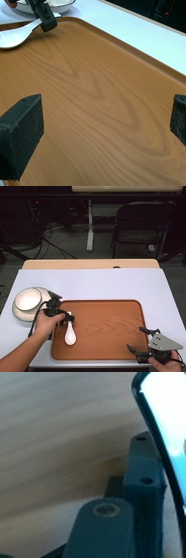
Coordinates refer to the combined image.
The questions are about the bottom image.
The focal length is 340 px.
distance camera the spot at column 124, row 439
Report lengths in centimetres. 11.5 centimetres.
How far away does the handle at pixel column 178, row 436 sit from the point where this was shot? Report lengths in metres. 0.082 metres.
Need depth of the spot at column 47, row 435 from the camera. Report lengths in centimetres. 10.5 centimetres.
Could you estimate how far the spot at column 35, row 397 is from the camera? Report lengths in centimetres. 10.3 centimetres.
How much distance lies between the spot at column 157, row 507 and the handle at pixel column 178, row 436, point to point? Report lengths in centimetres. 1.9 centimetres.
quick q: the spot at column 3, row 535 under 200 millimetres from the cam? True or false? True.
